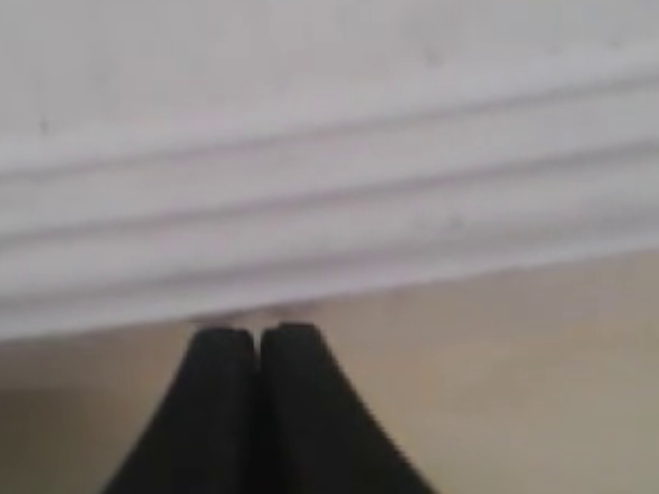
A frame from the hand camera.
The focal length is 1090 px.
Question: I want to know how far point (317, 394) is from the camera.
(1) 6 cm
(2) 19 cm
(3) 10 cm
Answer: 3

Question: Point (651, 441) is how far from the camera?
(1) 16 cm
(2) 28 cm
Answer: 1

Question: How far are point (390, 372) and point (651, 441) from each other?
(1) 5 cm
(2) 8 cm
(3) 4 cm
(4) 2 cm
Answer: 3

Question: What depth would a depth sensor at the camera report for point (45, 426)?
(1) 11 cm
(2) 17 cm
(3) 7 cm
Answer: 2

